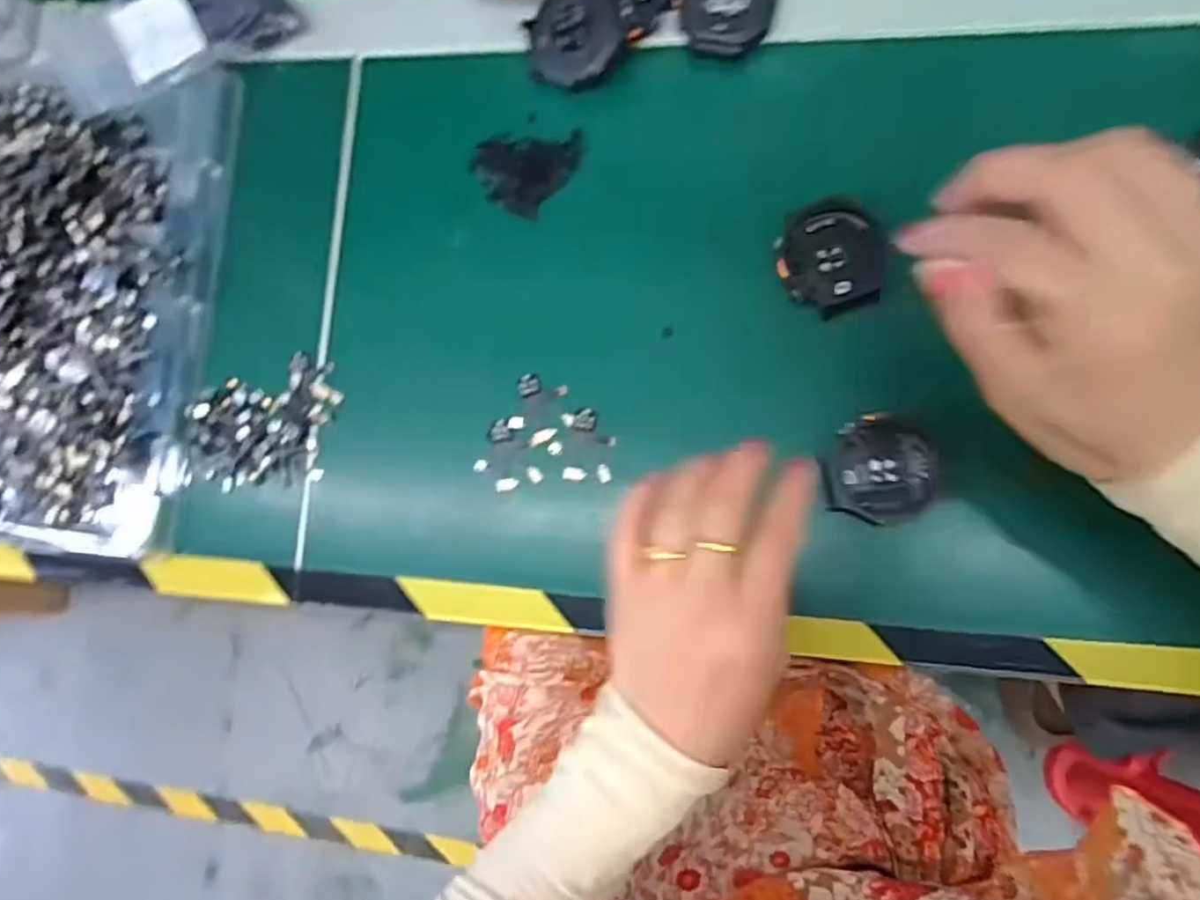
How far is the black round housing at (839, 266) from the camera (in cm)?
32.1
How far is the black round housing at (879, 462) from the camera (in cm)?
30.9
